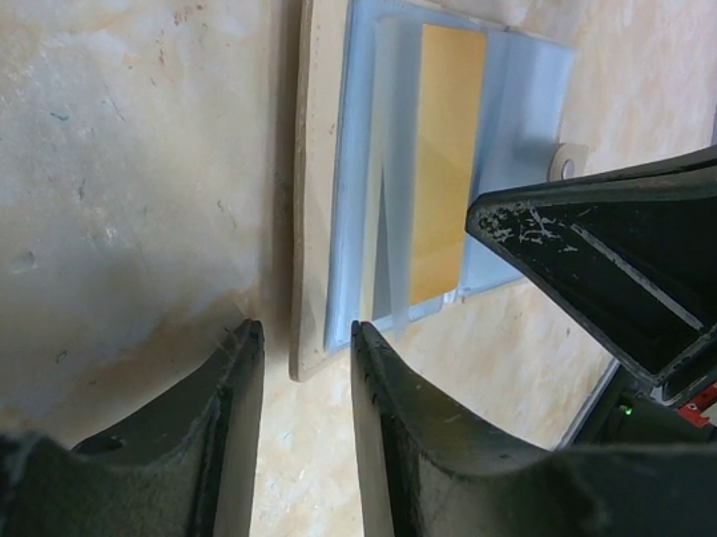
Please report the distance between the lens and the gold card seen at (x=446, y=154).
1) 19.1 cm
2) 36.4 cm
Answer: 1
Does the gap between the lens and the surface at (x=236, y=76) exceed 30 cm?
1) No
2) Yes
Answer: 1
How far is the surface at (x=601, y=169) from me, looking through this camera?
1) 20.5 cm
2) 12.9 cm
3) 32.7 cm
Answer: 3
